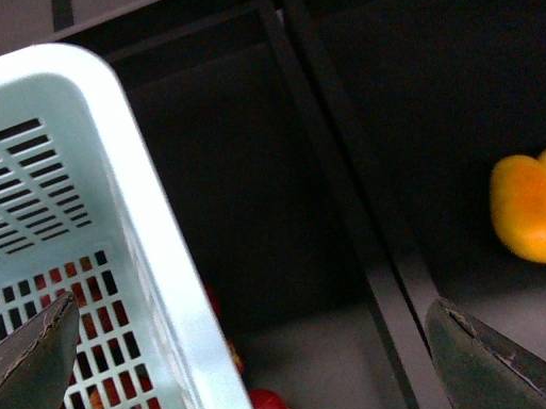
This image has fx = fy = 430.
Suppose a sheet of paper hides the photo's right half. Would most of the mango seen at column 523, row 186 be hidden?
(A) no (B) yes
B
Which way should the camera pan to push the basket seen at column 19, row 192 further from the centre of the view, left or right?
(A) left (B) right
B
